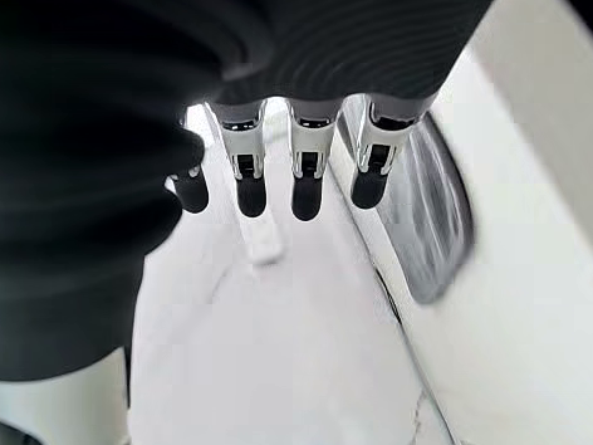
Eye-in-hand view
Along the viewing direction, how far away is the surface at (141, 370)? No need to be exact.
The estimated depth of the surface at (141, 370) from the camera is 29 inches.
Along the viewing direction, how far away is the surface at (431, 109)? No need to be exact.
The estimated depth of the surface at (431, 109) from the camera is 10 inches.
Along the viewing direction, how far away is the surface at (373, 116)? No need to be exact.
The estimated depth of the surface at (373, 116) from the camera is 5 inches.
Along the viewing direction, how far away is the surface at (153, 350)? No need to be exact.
The estimated depth of the surface at (153, 350) from the camera is 29 inches.
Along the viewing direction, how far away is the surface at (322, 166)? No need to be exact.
The estimated depth of the surface at (322, 166) from the camera is 7 inches.
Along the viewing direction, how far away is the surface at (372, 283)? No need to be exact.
The estimated depth of the surface at (372, 283) from the camera is 29 inches.
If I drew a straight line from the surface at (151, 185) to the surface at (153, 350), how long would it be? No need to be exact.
Measured point to point, the surface at (151, 185) and the surface at (153, 350) are 31 inches apart.
